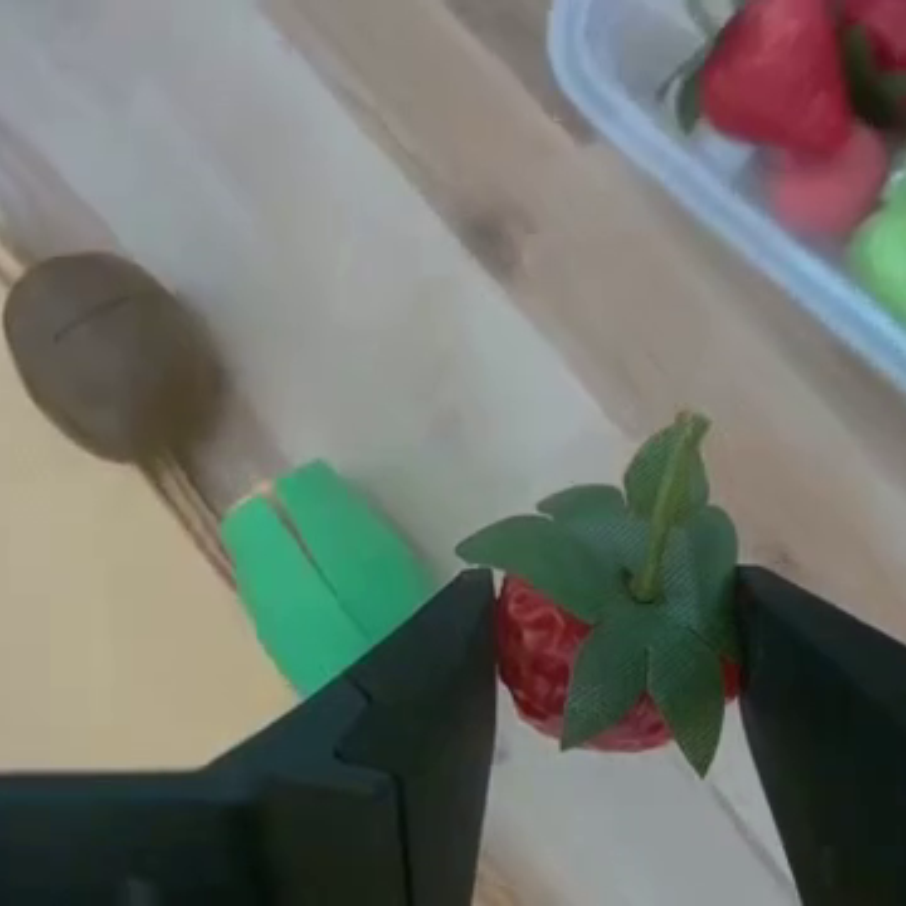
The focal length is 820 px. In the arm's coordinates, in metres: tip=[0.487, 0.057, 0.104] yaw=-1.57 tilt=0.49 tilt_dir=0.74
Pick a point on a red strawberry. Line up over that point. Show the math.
Red strawberry: pixel (615, 660)
Where the gripper would land: (616, 597)
Gap right in the image ≈ 0.004 m
Gap up in the image ≈ -0.005 m
Image right, in the arm's axes = (cos(yaw), sin(yaw)) = (cos(-1.57), sin(-1.57)) = (0.001, -1.000)
Image up, in the arm's axes = (-sin(yaw), cos(yaw)) = (1.000, 0.001)
Move = gap right × image right + gap up × image up = 0.004 × (0.001, -1.000) + (-0.005) × (1.000, 0.001) = (-0.005, -0.004) m
Target = tip + move = (0.487, 0.057) + (-0.005, -0.004) = (0.482, 0.053) m
Length of the move = √((-0.005)² + (-0.004)²) = 0.006 m
Lined up before moving (within 0.02 m)? 0.006 < 0.02, so yes
